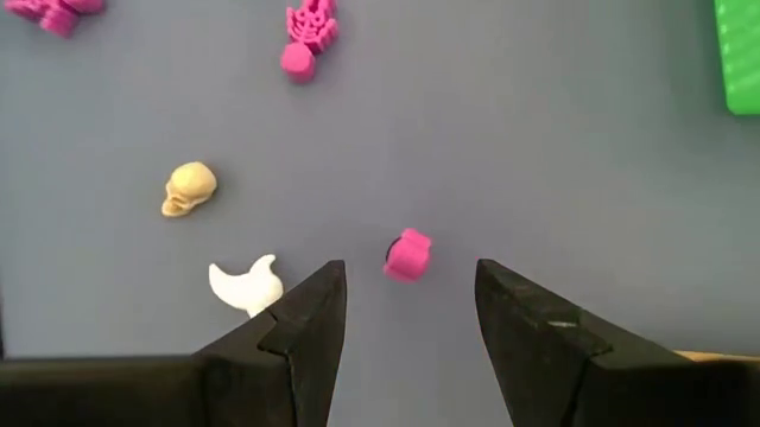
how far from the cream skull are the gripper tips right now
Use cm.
9.3

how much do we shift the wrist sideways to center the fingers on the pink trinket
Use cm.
left 0.1

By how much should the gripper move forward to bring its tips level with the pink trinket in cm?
0.9

